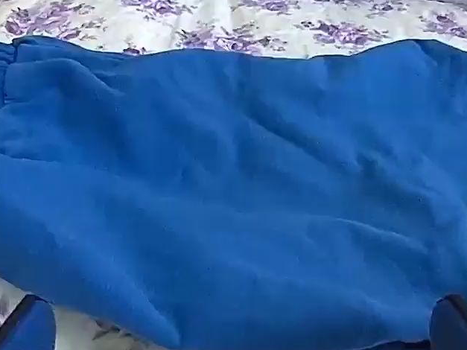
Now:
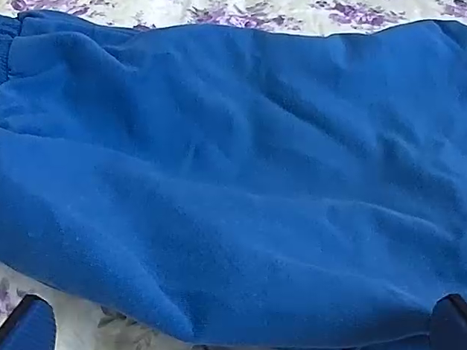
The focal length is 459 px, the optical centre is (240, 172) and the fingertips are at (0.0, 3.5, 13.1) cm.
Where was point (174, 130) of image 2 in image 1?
[163, 152]
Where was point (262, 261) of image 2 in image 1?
[245, 274]
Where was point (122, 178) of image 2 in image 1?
[113, 199]
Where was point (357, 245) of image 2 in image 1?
[334, 258]
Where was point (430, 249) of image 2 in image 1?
[405, 261]
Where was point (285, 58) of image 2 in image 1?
[268, 81]
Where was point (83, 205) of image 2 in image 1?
[77, 225]
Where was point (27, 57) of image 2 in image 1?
[23, 83]
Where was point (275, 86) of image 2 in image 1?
[259, 109]
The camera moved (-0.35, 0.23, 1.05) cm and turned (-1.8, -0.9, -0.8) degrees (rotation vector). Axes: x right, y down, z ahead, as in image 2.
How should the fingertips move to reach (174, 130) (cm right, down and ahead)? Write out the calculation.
Match in image 1: (163, 152)
Lens distortion: small
Without the rotation = (163, 152) rotated by (1.8, 0.9, 0.8) degrees = (171, 137)
Disparity in y = 137 - 130 = 7 px, too small to triangulate
Depth ≈ 19.7 cm
Right of the camera = (x - centre x) * depth / focal length = (174 - 240) * 19.7 / 459 = -2.8 cm
Down from the camera = (y - centre y) * depth / focal length = (130 - 172) * 19.7 / 459 = -1.8 cm
From the fingertips = (right, down, depth) - fingertips = (-2.8, -1.8, 19.7) - (0.0, 3.5, 13.1) = (-2.8, -5.3, 6.6) cm
Between the fingers? no
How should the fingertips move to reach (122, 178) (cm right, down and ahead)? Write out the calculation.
Match in image 1: (113, 199)
Lens distortion: small
Without the rotation = (113, 199) rotated by (1.8, 0.9, 0.8) degrees = (121, 183)
Disparity in y = 183 - 178 = 5 px, too small to triangulate
Depth ≈ 15.3 cm
Right of the camera ≈ -4.1 cm
Down from the camera ≈ 0.2 cm
From the fingertips = (right, down, depth) - fingertips = (-4.1, 0.2, 15.3) - (0.0, 3.5, 13.1) = (-4.1, -3.3, 2.2) cm
Between the fingers? no
